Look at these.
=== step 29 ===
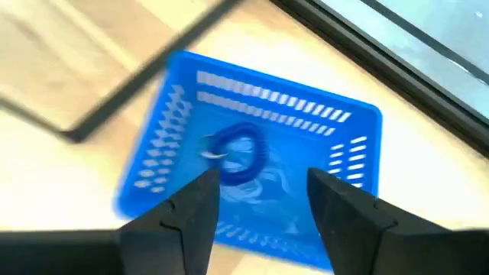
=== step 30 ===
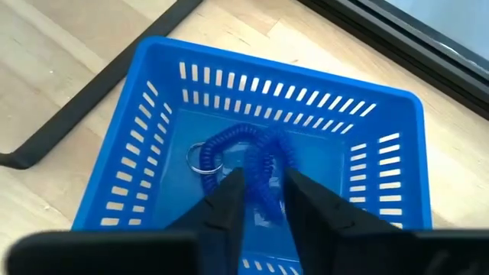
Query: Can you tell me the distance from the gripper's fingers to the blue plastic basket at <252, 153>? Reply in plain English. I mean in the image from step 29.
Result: Straight-line range from the fingertips to the blue plastic basket at <252, 153>: 4.0in.
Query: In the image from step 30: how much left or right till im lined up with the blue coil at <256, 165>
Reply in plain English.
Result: The off-center distance of the blue coil at <256, 165> from the gripper centerline is 0.1in to the left.
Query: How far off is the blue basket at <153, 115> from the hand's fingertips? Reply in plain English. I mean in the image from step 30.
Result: Measured at the fingertips, my distance to the blue basket at <153, 115> is 2.9in.
